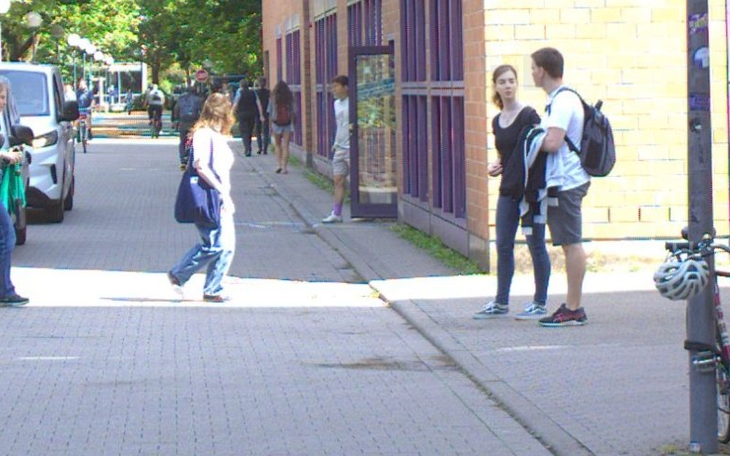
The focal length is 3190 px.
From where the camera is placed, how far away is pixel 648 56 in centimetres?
2632

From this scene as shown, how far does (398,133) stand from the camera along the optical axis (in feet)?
140

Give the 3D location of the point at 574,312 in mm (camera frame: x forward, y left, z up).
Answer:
(21752, -1415, -566)

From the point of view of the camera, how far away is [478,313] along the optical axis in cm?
2246

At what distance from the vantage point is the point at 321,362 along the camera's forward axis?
18.8 m

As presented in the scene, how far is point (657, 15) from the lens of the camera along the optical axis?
26.3 meters

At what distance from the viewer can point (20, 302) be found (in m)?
23.6

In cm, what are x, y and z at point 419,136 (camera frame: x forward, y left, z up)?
(3803, -65, 109)

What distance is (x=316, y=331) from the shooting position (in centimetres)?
2121

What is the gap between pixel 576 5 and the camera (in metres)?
26.3

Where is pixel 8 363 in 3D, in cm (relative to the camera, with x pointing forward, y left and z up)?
(1871, 209, -79)

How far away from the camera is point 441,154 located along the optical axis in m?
34.9
